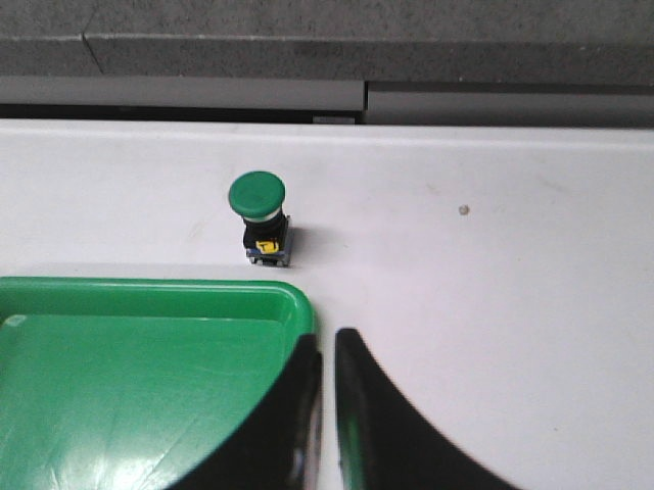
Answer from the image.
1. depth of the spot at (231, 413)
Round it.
33 centimeters
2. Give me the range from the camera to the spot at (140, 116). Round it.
48 centimeters
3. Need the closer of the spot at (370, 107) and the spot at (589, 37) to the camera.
the spot at (589, 37)
